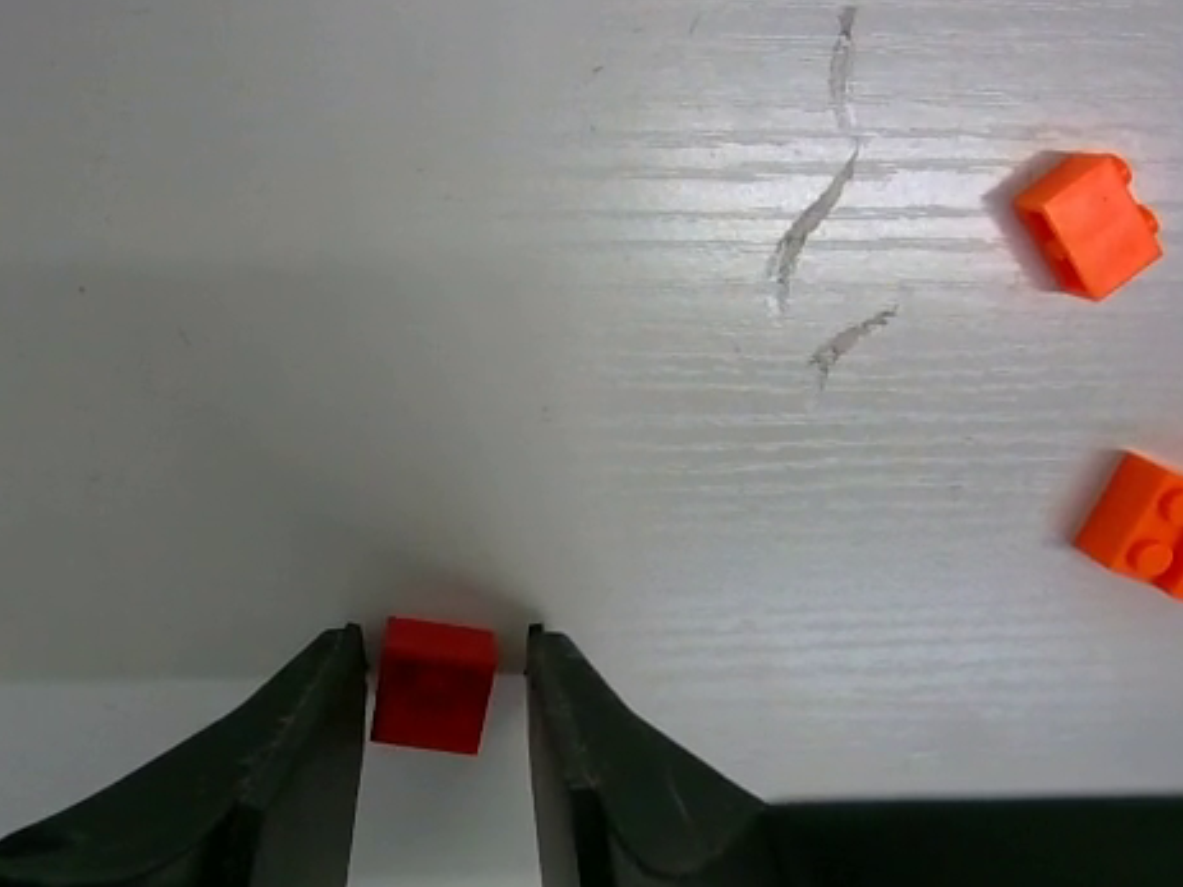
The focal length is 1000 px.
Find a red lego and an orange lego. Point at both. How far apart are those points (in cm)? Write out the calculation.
Red lego: pixel (435, 678), depth: about 14.4 cm
Orange lego: pixel (1094, 233), depth: about 12.5 cm
Difference across the image: about 10.2 cm
Depth difference = 14.4 - 12.5 = 1.9 cm
Distance = sqrt(difference across the image^2 + depth difference^2) = sqrt(10.2^2 + 1.9^2) = 10.4 cm
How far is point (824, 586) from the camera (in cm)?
14.9
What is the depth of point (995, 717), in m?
0.158
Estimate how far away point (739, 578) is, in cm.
14.8
